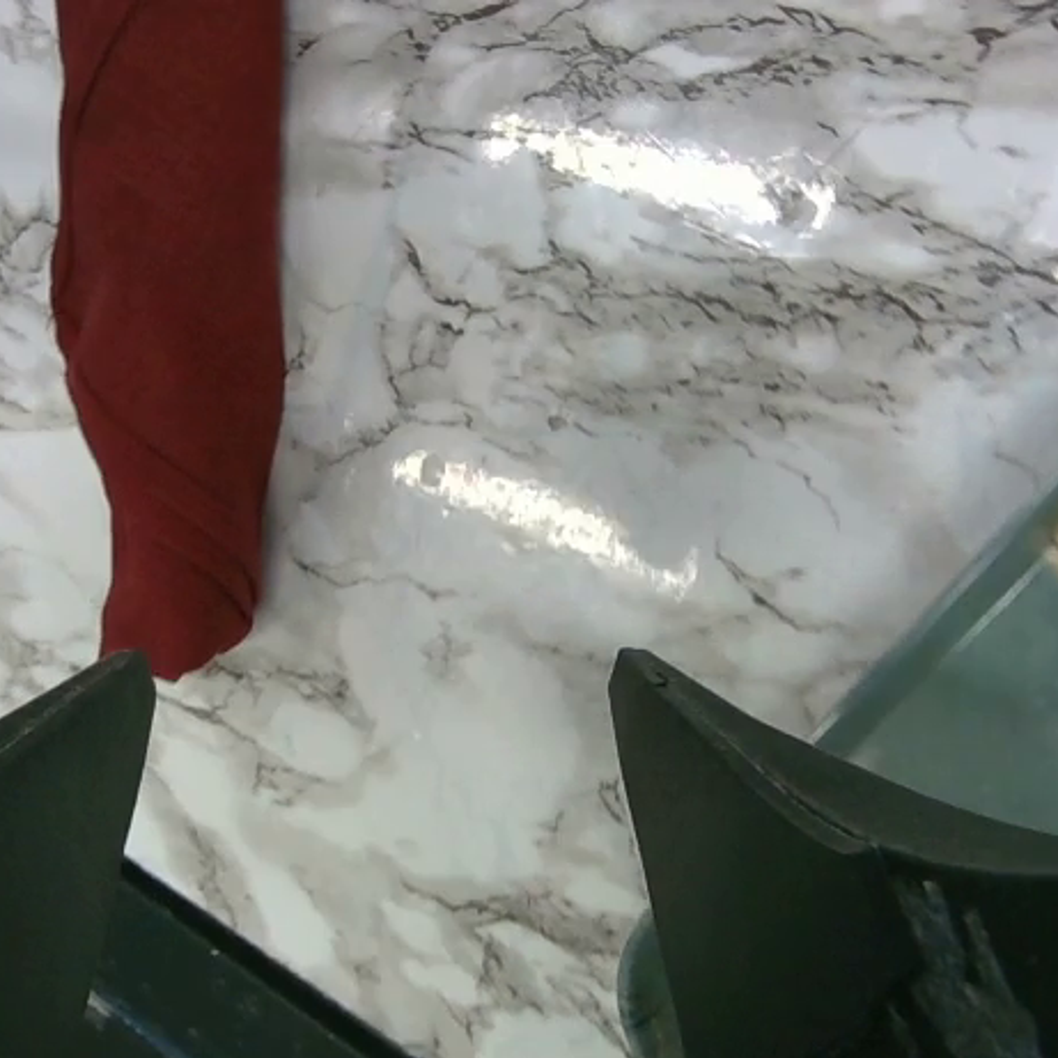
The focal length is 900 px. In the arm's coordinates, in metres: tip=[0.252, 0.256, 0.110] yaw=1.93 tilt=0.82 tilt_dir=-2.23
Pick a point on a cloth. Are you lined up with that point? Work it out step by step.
Cloth: pixel (166, 276)
Spot straight below the gripper: (576, 565)
Offset right in the image ≈ -0.104 m
Offset up in the image ≈ 0.075 m
Image right, in the arm's axes = (cos(yaw), sin(yaw)) = (cos(1.93), sin(1.93)) = (-0.352, 0.936)
Image up, in the arm's axes = (-sin(yaw), cos(yaw)) = (-0.936, -0.352)
Move = offset right × image right + offset up × image up = -0.104 × (-0.352, 0.936) + 0.075 × (-0.936, -0.352) = (-0.034, -0.124) m
Goal = tip + move = (0.252, 0.256) + (-0.034, -0.124) = (0.218, 0.132) m
Length of the move = √((-0.034)² + (-0.124)²) = 0.129 m
Lined up (within 0.02 m)? 0.129 ≥ 0.02, so no
